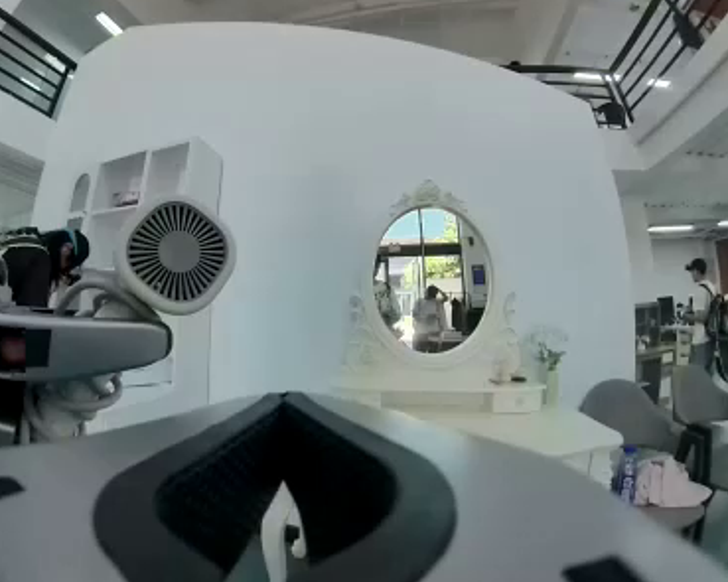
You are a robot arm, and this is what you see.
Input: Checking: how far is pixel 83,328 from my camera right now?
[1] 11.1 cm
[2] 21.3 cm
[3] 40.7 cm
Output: [1] 11.1 cm
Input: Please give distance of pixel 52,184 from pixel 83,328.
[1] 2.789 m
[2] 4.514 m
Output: [1] 2.789 m
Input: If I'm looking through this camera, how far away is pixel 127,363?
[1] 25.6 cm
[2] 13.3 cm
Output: [2] 13.3 cm
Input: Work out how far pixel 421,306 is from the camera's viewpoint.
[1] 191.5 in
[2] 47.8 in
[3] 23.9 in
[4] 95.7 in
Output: [2] 47.8 in
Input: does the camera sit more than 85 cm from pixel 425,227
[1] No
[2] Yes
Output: [2] Yes
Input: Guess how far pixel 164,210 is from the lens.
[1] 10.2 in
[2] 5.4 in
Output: [2] 5.4 in
